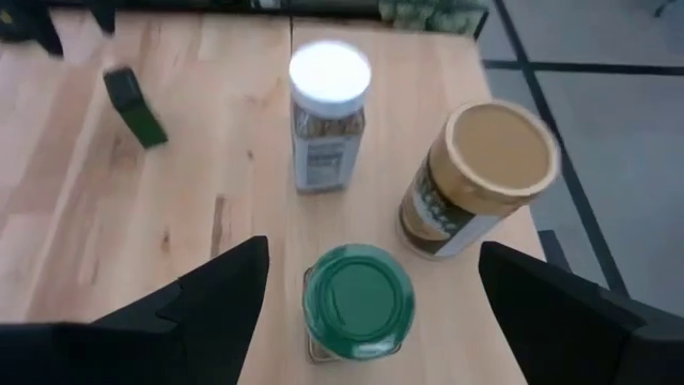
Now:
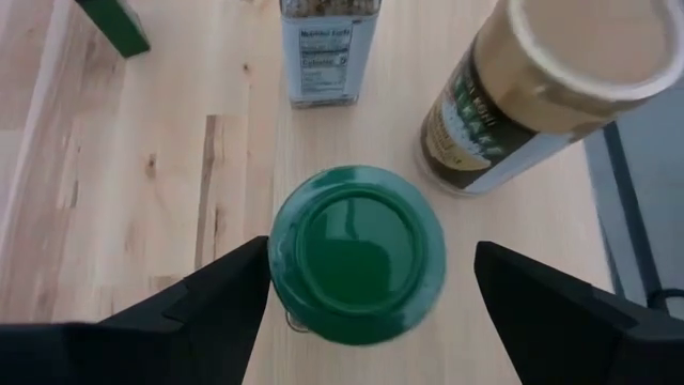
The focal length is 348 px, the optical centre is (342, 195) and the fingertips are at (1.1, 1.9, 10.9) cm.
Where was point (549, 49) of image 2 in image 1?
[473, 166]
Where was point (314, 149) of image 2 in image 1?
[316, 226]
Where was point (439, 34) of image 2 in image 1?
[407, 134]
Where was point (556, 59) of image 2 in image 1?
[477, 172]
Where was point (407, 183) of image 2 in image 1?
[390, 255]
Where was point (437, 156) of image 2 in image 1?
[411, 229]
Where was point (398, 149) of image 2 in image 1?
[382, 222]
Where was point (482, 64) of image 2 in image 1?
[434, 171]
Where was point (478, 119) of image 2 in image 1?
[436, 205]
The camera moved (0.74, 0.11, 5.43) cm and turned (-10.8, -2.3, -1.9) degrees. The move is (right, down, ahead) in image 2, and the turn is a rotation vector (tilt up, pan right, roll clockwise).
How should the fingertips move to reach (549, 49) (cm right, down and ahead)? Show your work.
In image 1: (473, 166)
Lens distortion: small
With the camera's turn undone = (473, 166) rotated by (10.8, 2.3, 1.9) degrees = (496, 102)
Disparity in x = 496 − 549 = -53 px
Pixels from centre = 496 − 342 = 154 px
Depth = (focal length × move right − pixels from centre × move ahead) / disparity = (348 × 0.74 − 154 × 5.43) / (-53) = (257.52 − 836.22) / (-53) = -578.7 / (-53) = 10.9 cm
Right of the camera = (x − centre x) × depth / focal length = (549 − 342) × 10.9 / 348 = 6.5 cm
Down from the camera = (y − centre y) × depth / focal length = (49 − 195) × 10.9 / 348 = -4.6 cm
From the fingertips = (right, down, depth) − fingertips = (6.5, -4.6, 10.9) − (1.1, 1.9, 10.9) = (5.4, -6.5, 0.0) cm
If I closed now, would that point be between the fingertips? no
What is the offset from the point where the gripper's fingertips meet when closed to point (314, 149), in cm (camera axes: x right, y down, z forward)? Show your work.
In image 1: (316, 226)
Lens distortion: small
With the camera's turn undone = (316, 226) rotated by (10.8, 2.3, 1.9) degrees = (330, 160)
Disparity in x = 330 − 314 = 16 px
Pixels from centre = 330 − 342 = -12 px
Depth = (focal length × move right − pixels from centre × move ahead) / disparity = (348 × 0.74 − (-12) × 5.43) / 16 = (257.52 − (-65.16)) / 16 = 322.68 / 16 = 20.2 cm
Right of the camera = (x − centre x) × depth / focal length = (314 − 342) × 20.2 / 348 = -1.6 cm
Down from the camera = (y − centre y) × depth / focal length = (149 − 195) × 20.2 / 348 = -2.7 cm
From the fingertips = (right, down, depth) − fingertips = (-1.6, -2.7, 20.2) − (1.1, 1.9, 10.9) = (-2.7, -4.6, 9.3) cm
If I closed now, would that point be between the fingertips? no
